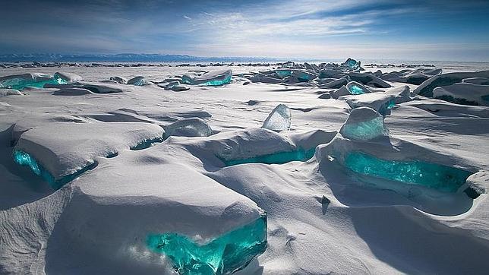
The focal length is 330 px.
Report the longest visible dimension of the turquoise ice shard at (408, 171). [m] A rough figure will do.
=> About 1.00 meters
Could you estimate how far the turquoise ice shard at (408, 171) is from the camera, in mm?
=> About 2735 millimeters
